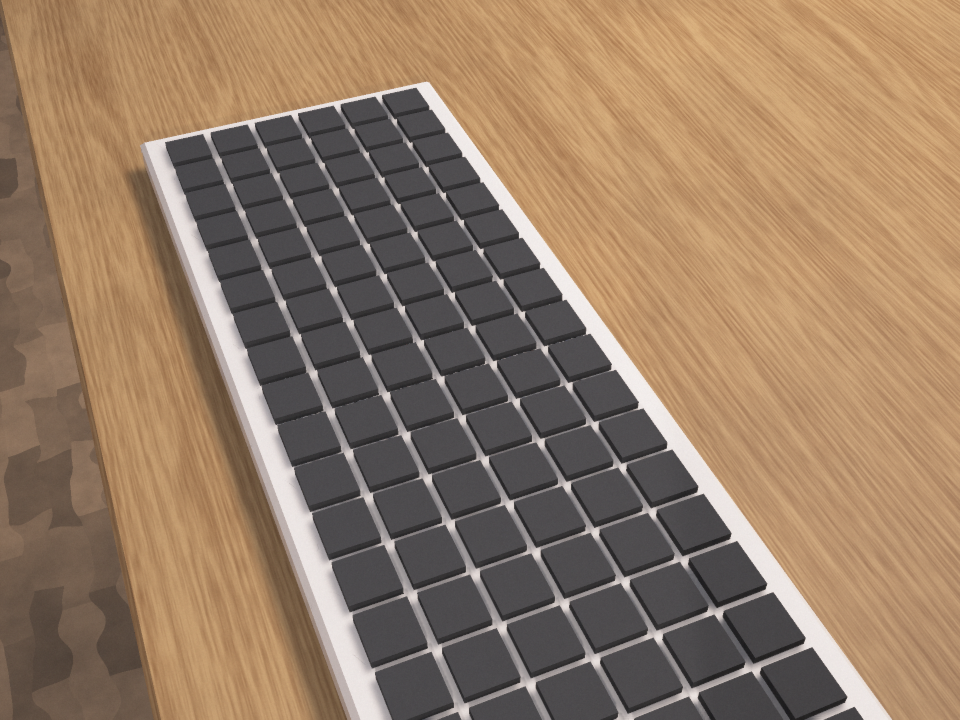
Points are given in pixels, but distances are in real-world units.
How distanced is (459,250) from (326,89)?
153 mm

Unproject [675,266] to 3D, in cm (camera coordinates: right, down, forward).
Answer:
(7.6, -3.6, 45.2)

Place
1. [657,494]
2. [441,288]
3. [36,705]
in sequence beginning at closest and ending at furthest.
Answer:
1. [657,494]
2. [441,288]
3. [36,705]

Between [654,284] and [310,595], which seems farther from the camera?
[654,284]

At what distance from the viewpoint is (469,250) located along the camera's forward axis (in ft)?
1.427

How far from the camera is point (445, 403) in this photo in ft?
1.233

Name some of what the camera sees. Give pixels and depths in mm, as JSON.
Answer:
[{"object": "keyboard", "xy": [469, 441], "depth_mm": 364}]

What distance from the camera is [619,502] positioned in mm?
347

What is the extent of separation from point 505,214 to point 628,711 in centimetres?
20.9

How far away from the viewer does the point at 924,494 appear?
37.2cm

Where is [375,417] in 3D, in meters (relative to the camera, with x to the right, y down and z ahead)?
(-0.033, 0.018, 0.371)

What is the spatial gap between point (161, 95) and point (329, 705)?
0.327 meters

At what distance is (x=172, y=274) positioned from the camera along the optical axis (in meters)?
0.447

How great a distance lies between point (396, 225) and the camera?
0.442 metres

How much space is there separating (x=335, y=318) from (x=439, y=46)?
0.717 ft

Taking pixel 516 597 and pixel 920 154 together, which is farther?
pixel 920 154

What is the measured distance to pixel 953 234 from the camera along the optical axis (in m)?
0.466

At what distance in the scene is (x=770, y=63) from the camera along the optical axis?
1.838 ft
